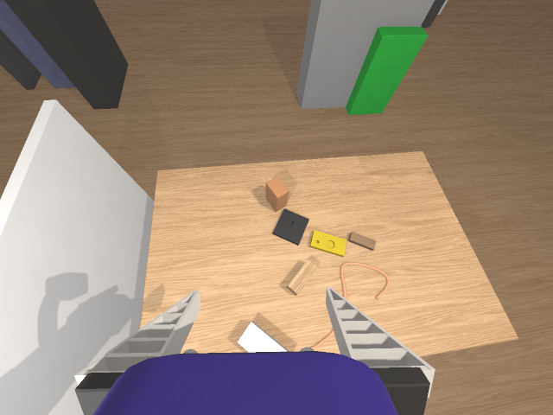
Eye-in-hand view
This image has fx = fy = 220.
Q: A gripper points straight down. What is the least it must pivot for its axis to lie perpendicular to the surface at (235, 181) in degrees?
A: 0 degrees.
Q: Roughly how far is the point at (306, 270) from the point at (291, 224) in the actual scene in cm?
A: 12 cm.
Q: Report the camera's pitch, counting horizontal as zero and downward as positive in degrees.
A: 64 degrees.
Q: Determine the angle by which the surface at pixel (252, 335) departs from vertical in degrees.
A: 90 degrees.
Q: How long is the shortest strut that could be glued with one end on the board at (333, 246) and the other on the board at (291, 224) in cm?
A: 2 cm.
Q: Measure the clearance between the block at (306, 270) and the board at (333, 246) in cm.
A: 4 cm.
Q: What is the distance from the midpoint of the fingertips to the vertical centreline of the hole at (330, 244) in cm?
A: 21 cm.
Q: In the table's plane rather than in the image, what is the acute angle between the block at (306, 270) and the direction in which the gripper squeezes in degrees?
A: 49 degrees.
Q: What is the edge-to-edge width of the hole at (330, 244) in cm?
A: 2 cm.
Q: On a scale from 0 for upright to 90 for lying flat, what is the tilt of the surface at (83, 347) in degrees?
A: 0 degrees.
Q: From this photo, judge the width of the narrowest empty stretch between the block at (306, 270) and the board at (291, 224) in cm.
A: 4 cm.
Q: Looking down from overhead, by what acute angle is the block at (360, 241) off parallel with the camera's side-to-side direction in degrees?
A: 22 degrees.
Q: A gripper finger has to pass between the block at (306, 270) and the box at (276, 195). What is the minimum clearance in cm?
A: 14 cm.
